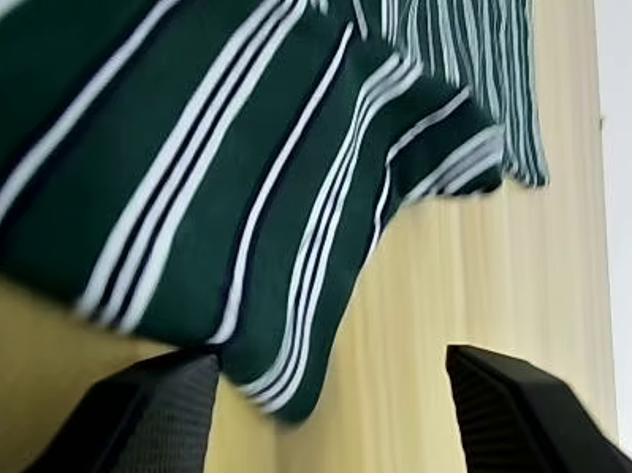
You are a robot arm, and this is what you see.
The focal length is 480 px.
the spot at <274, 421> depth (from camera): 0.121 m
the spot at <274, 421> ↔ the spot at <257, 184> distance: 0.061 m
straight-line distance the spot at <230, 358> to the spot at <206, 269>: 0.022 m
camera range gap the spot at <274, 198> over the spot at <13, 396>: 0.040 m
the spot at <257, 184> depth from viewpoint: 0.118 m
viewer distance to the spot at <230, 358>: 0.108 m
range the spot at <274, 198> to the spot at <13, 396>: 0.069 m
